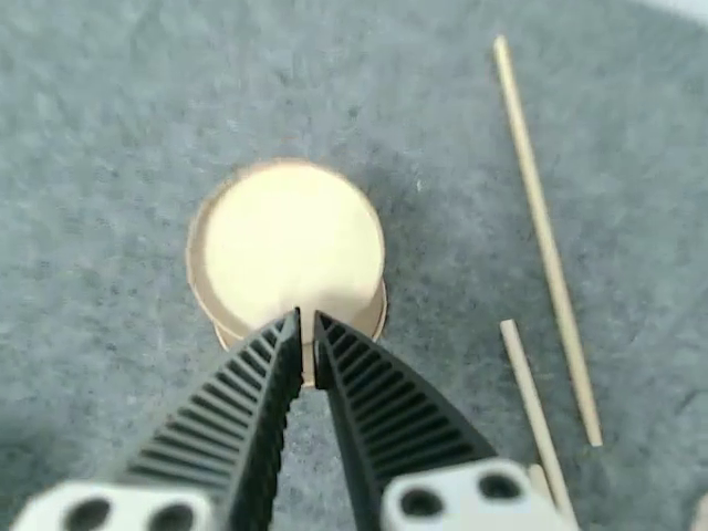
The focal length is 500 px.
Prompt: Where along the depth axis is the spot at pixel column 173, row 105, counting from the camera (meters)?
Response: 0.237 m.

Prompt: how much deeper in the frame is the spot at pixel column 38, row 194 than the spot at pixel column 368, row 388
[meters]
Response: 0.122 m.

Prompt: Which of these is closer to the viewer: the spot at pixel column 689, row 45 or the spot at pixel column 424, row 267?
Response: The spot at pixel column 424, row 267.

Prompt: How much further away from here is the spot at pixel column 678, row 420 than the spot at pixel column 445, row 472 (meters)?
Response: 0.140 m.

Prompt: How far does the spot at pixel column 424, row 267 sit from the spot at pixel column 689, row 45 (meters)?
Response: 0.190 m.

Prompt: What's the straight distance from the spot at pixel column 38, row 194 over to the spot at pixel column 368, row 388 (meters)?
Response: 0.197 m.

